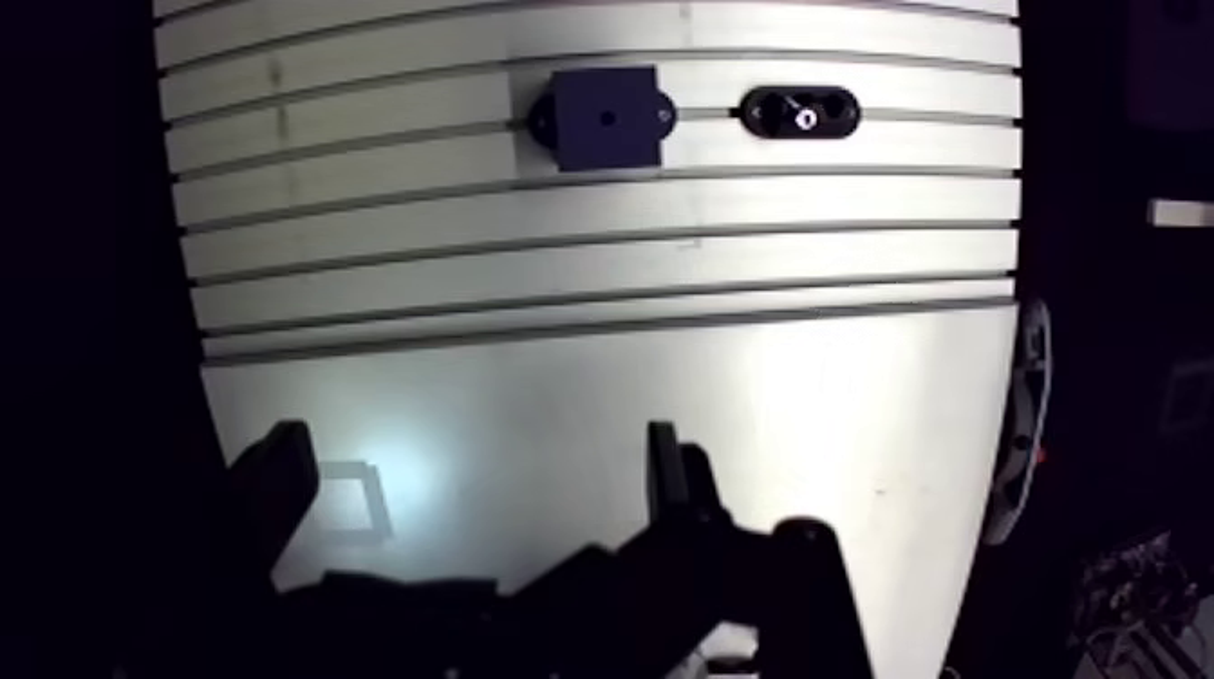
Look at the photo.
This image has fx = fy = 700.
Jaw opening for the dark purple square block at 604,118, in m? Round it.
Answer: 0.07 m.
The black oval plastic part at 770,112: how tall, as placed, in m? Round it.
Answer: 0.05 m.
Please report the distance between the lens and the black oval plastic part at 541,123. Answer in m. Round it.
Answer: 0.53 m.
